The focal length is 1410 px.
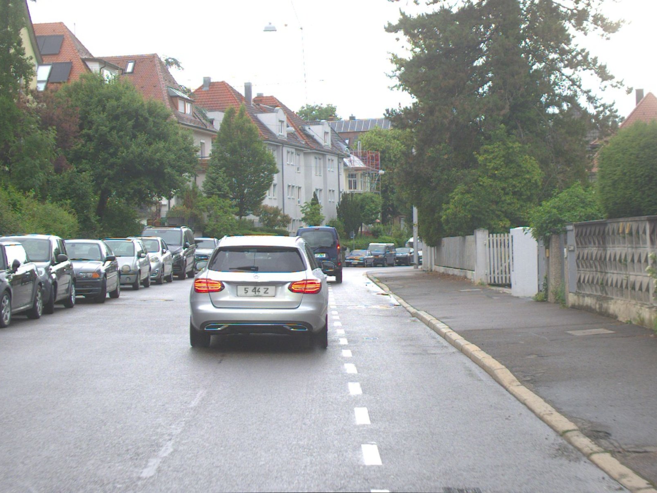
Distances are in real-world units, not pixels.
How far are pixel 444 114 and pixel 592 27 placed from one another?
5.89 metres

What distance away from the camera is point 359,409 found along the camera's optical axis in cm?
1216

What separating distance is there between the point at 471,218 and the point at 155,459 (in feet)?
107

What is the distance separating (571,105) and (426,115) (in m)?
5.12

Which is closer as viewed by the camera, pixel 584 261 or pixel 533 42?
pixel 584 261

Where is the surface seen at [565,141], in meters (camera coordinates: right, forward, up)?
(8.23, 48.85, 3.60)

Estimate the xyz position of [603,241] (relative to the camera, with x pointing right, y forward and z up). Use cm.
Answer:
(435, 2229, 7)

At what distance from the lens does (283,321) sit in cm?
1679

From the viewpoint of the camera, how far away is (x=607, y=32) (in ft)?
153

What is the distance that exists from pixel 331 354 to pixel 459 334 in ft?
10.7

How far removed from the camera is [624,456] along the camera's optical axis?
9513mm

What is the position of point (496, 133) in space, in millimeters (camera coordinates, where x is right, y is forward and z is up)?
(6018, 50456, 4017)

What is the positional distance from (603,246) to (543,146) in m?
22.0

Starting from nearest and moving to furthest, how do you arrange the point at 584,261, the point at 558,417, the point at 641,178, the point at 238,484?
1. the point at 238,484
2. the point at 558,417
3. the point at 641,178
4. the point at 584,261

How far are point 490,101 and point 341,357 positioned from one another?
2674cm

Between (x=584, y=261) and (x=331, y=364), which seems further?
(x=584, y=261)

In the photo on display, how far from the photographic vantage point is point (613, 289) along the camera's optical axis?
21.7m

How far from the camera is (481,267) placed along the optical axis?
1617 inches

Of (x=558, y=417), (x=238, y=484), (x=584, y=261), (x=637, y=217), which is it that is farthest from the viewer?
(x=584, y=261)

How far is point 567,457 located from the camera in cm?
966

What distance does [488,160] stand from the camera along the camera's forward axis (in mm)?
48977

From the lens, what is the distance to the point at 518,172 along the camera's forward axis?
42.1 metres
